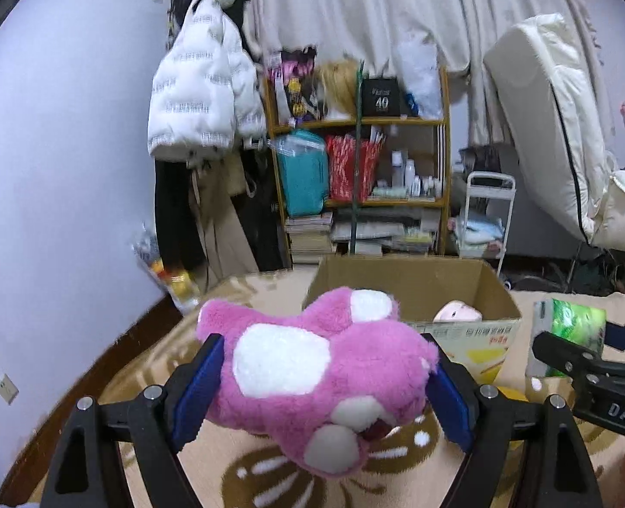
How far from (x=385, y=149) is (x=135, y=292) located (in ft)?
4.231

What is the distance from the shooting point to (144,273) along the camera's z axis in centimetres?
106.2

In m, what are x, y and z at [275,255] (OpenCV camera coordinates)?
(-0.173, 0.006, 1.248)

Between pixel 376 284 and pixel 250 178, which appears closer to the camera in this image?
pixel 376 284

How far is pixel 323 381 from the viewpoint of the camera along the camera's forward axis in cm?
8.6

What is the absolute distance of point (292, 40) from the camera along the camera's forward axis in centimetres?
93.8

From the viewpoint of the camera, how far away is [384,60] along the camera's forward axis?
84.7cm

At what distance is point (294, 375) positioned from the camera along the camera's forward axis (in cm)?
8.9

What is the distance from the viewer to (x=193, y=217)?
3.261ft

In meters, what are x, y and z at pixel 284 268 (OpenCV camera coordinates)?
(-0.130, 0.067, 1.249)

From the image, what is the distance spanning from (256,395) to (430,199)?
3.483 ft

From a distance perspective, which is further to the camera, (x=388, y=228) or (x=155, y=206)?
(x=388, y=228)

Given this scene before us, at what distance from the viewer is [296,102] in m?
0.909

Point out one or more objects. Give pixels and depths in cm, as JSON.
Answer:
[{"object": "box", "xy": [411, 281], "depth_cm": 36.9}, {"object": "shelf", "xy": [404, 203], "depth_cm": 99.7}, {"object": "pink plush", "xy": [320, 381], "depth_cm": 8.6}]

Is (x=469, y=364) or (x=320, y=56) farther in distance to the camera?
(x=320, y=56)

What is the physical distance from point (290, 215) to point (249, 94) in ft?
1.693

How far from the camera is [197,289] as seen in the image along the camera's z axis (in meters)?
1.093

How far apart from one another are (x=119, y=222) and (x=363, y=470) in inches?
46.51
